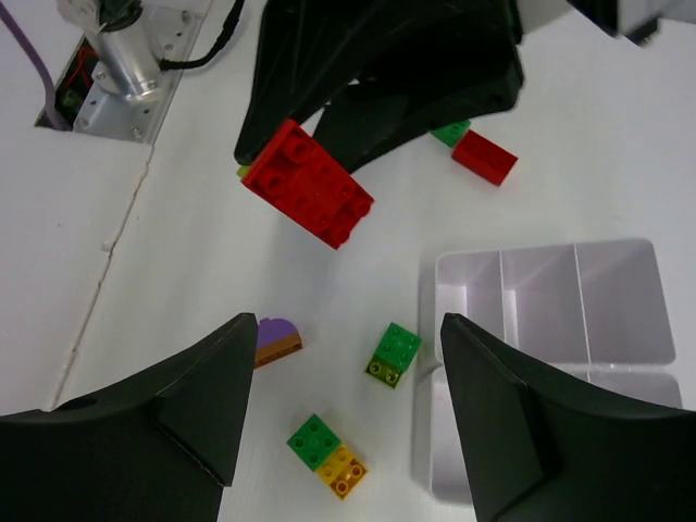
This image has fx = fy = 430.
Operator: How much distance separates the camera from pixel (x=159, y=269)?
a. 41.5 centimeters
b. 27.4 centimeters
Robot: a
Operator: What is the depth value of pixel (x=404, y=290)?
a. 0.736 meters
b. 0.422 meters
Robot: b
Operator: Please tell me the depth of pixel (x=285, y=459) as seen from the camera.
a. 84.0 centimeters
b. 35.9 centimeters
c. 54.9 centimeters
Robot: b
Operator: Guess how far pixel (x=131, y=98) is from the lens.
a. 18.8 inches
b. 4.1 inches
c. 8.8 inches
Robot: a
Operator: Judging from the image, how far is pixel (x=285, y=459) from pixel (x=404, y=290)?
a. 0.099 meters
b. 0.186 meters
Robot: b
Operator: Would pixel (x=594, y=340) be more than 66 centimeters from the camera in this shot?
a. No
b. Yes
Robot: a
